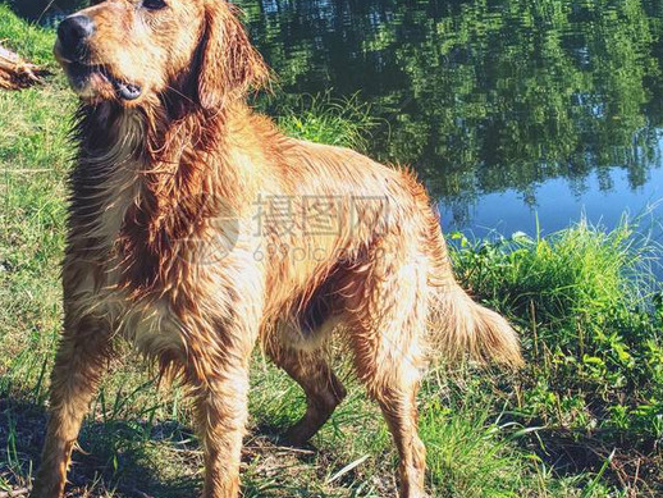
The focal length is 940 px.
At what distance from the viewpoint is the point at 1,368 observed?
4.39 metres

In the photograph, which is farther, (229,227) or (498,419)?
(498,419)

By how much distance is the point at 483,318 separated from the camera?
4.45m

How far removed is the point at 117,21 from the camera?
308cm

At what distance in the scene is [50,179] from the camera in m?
6.87

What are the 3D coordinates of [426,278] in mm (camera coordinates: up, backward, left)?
(-129, -4174, -417)

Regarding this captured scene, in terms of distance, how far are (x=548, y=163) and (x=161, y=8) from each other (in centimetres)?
719

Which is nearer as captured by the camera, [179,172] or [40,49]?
[179,172]

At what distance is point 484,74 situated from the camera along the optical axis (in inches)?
519

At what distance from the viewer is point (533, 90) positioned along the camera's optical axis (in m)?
12.3

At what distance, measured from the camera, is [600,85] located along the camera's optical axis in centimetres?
1246

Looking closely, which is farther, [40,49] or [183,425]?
[40,49]

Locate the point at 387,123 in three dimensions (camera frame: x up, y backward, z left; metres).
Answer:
(1.43, -10.74, -0.63)

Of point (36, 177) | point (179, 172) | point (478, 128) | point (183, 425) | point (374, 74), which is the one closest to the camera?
point (179, 172)

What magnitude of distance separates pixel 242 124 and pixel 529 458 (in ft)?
7.75

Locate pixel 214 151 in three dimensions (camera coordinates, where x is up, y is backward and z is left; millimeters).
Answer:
(343, -3296, 412)

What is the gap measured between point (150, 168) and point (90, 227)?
313 mm

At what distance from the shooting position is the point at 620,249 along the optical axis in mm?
6837

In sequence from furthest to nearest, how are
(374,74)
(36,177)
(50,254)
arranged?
(374,74) > (36,177) > (50,254)

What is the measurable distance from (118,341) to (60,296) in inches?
73.3

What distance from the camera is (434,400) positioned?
496 centimetres

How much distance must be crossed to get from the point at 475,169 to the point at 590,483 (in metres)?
5.52

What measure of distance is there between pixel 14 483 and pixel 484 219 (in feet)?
18.0
